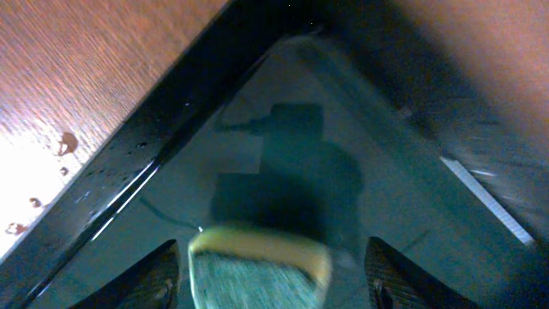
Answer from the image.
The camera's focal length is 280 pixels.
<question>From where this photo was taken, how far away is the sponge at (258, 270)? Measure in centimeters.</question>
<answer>About 11.5 cm.</answer>
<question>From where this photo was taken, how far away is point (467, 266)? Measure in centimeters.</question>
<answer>About 13.0 cm.</answer>
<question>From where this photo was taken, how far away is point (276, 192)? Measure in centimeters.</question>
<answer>About 13.2 cm.</answer>
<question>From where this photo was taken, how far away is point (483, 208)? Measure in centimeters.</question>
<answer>About 12.8 cm.</answer>
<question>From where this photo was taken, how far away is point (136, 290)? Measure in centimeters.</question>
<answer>About 6.7 cm.</answer>
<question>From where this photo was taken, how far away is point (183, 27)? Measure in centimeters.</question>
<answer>About 13.1 cm.</answer>
